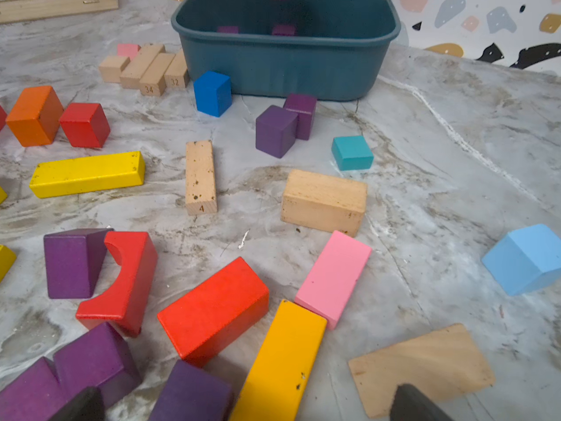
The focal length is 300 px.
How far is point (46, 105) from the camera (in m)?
0.300
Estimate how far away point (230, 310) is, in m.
0.166
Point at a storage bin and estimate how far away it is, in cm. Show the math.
Position in the image: (324, 62)
Endpoints: (179, 33), (388, 46)
Size in pixels = sqrt((388 - 179)^2 + (46 - 33)^2) = 209 px
True size ≈ 20.3 cm
Depth = focal length * true size / size in pixels = 300 * 20.3 / 209 = 29.1 cm
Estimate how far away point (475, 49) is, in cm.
42.6
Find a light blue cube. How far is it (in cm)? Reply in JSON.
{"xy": [530, 258], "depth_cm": 18.0}
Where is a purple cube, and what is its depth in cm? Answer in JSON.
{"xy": [192, 407], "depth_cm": 13.9}
